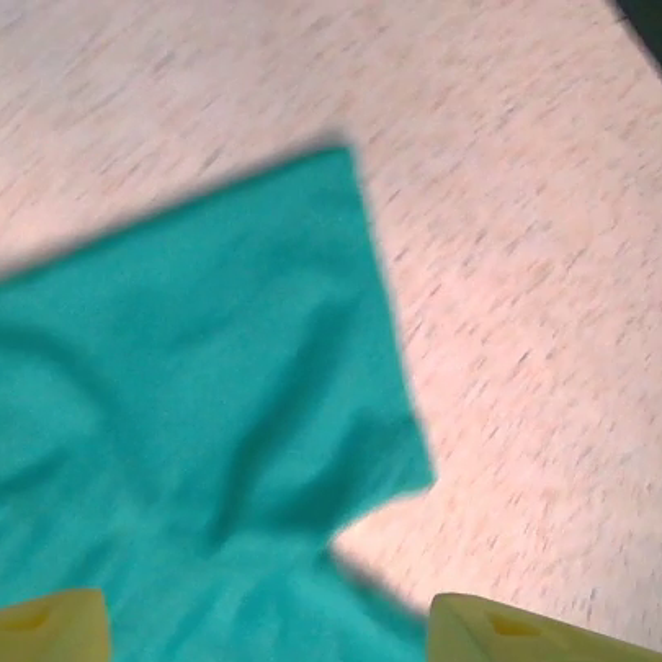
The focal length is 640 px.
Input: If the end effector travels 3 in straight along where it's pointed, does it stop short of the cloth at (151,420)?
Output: Yes
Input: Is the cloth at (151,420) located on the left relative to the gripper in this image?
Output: Yes
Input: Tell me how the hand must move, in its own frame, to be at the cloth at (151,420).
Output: 1.7 in to the left; 1.6 in down; 5.2 in forward
